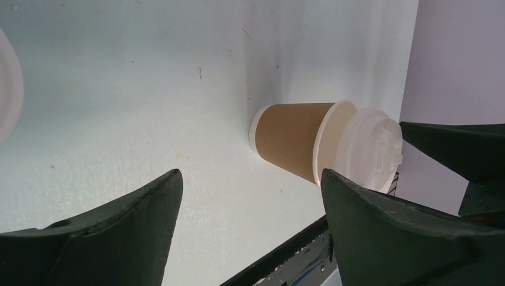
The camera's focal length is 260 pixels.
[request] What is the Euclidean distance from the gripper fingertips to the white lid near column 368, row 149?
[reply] 11 centimeters
